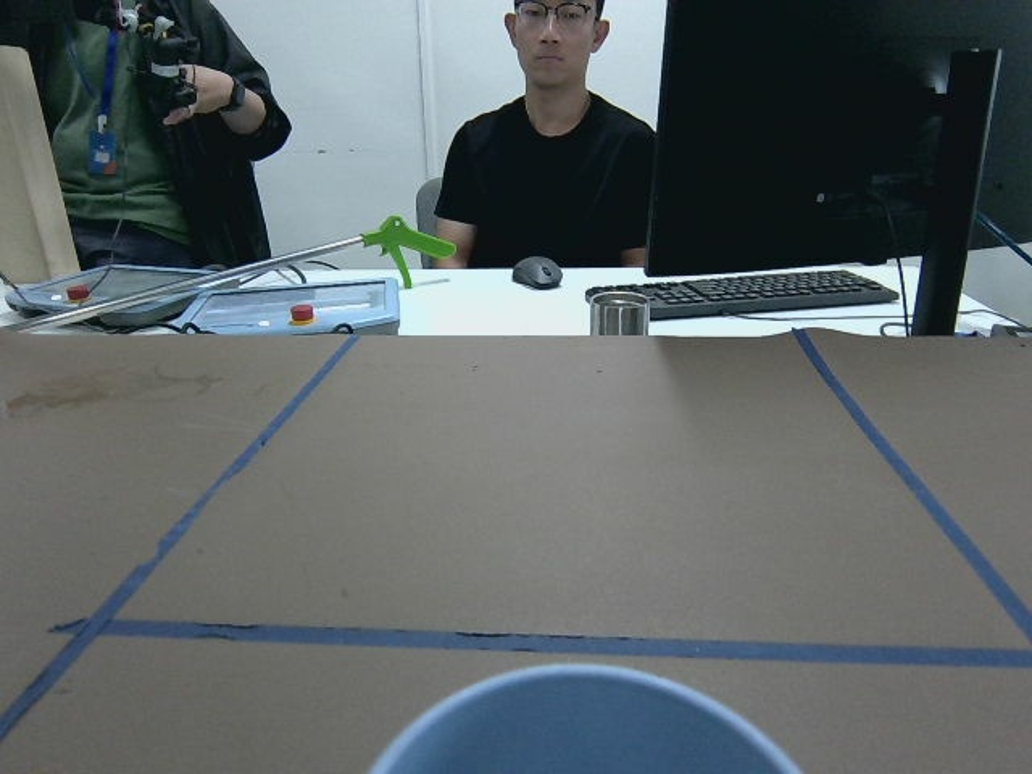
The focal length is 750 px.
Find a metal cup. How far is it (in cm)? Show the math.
Location: (618, 312)
Endpoints: (591, 313), (649, 312)
Span in the image = √((649 − 591)² + (313 − 312)²) = 58 px
True span ≈ 5.5 cm
Distance = focal length × true span ÷ span in the image = 750 × 5.5 ÷ 58 = 71.1 cm
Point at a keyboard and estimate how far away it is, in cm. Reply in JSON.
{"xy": [744, 291], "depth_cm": 112.7}
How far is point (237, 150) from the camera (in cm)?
173.0
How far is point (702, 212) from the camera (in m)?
0.714
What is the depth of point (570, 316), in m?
1.078
